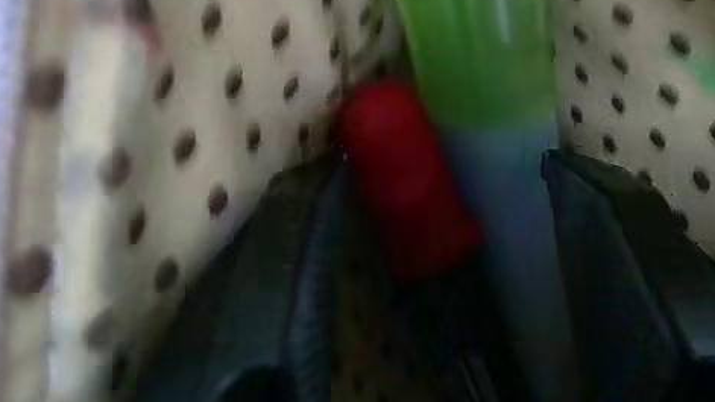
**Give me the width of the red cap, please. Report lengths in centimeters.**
1.4 cm.

